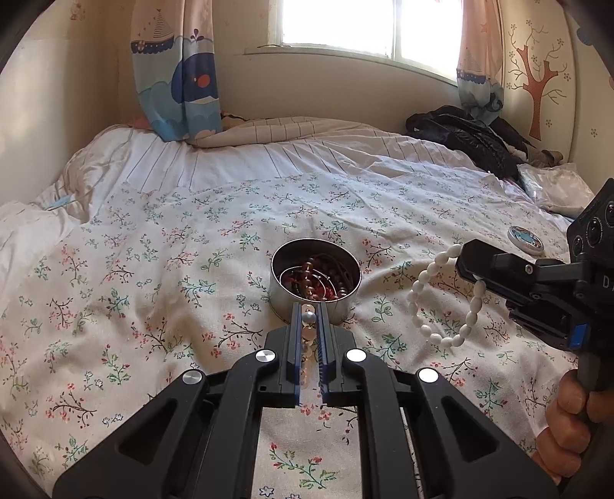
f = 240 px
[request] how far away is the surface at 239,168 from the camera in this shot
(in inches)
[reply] 24.7
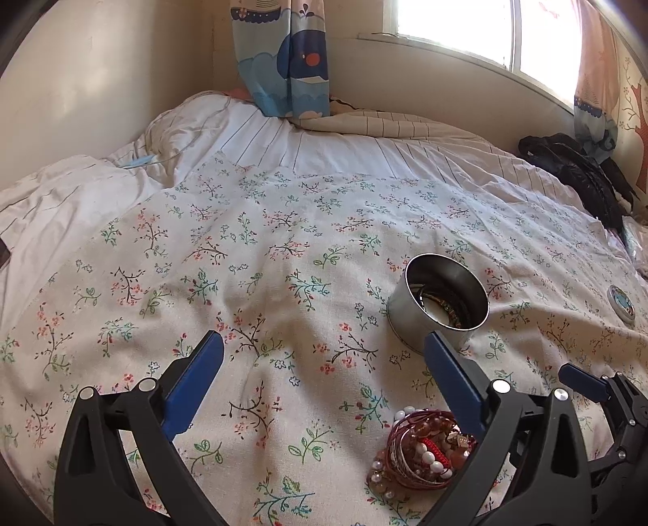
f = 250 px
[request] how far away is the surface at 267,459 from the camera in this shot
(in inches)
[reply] 4.8
